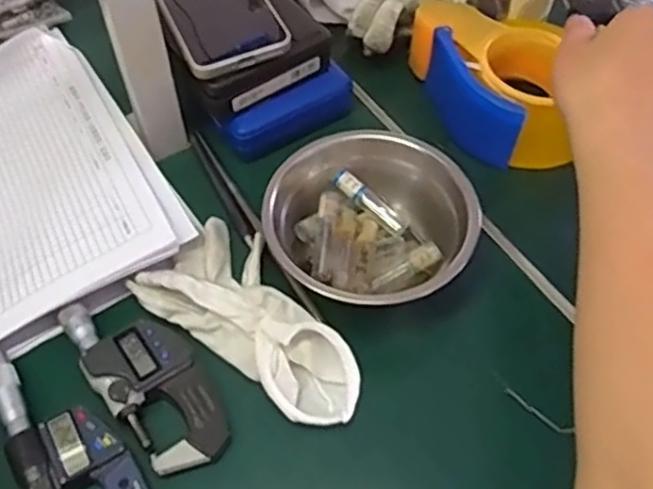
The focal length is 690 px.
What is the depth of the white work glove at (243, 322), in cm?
42.5
